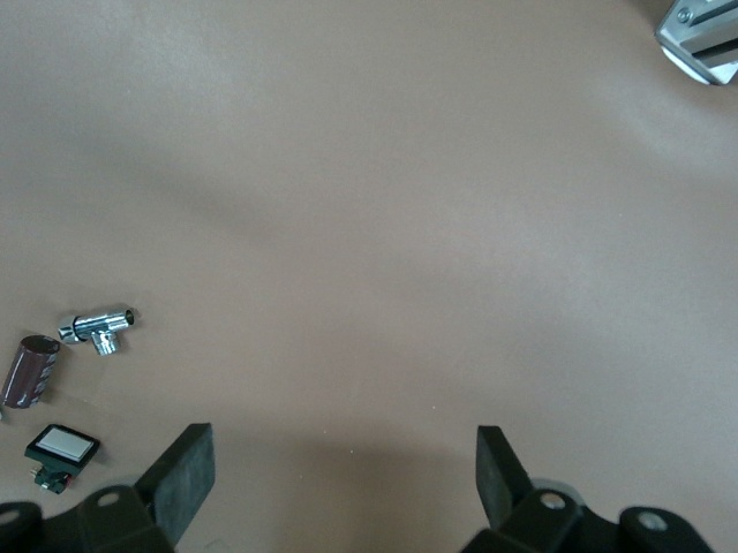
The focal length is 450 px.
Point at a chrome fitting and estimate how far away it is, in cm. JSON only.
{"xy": [77, 328], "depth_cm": 39.1}
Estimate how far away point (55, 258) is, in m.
0.40
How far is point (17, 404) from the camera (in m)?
0.40
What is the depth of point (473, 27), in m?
0.38
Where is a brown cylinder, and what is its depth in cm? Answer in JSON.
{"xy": [37, 351], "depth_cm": 38.9}
